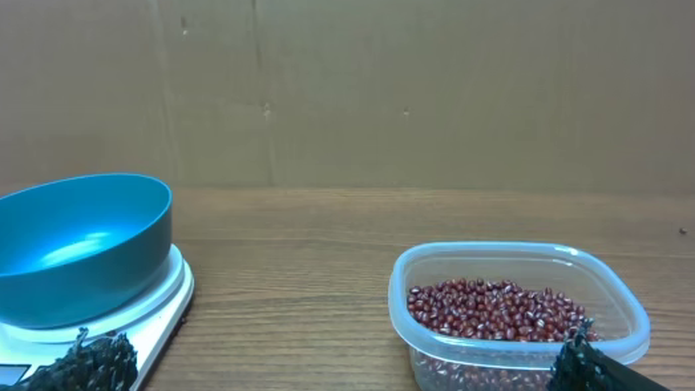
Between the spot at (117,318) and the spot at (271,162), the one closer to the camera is the spot at (117,318).
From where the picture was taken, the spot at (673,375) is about 31.0 cm away.
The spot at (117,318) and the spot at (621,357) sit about 34.1 cm from each other.
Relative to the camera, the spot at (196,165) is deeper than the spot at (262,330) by 27.9 cm.
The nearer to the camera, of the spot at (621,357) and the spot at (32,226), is the spot at (621,357).
